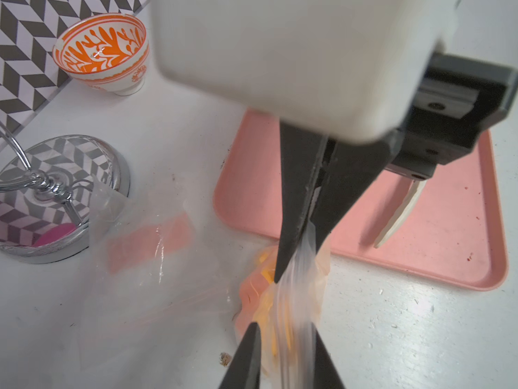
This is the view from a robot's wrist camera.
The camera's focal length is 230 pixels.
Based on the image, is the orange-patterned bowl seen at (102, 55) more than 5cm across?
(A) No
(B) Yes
B
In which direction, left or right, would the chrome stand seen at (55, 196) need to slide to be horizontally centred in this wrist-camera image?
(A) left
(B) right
B
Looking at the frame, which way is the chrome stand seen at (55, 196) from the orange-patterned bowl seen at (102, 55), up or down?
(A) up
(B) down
B
